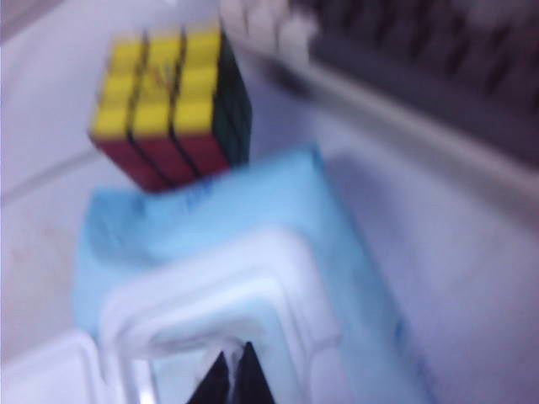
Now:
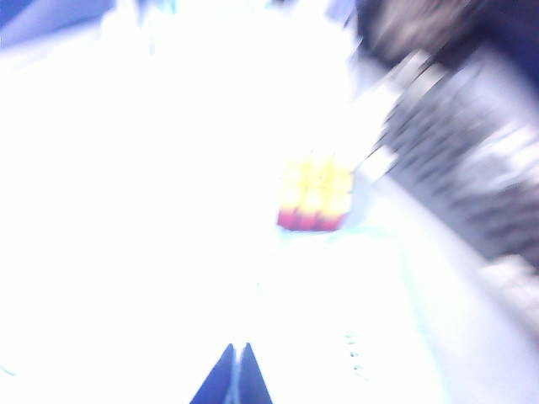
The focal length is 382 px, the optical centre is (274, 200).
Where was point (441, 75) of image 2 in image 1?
out of view
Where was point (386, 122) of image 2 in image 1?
out of view
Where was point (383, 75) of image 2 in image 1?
out of view
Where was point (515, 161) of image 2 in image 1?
out of view
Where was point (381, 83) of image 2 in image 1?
out of view
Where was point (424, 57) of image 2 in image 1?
out of view
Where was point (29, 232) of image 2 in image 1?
out of view
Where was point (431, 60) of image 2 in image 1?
out of view
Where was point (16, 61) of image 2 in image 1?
out of view
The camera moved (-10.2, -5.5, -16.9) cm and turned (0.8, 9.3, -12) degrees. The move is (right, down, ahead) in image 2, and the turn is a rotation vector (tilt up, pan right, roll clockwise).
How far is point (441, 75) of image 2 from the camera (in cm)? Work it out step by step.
Same point in image 1: out of view, so can't triangulate
Depth: about 44.0 cm
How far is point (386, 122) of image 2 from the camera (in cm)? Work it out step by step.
Same point in image 1: out of view, so can't triangulate
Depth: about 40.3 cm
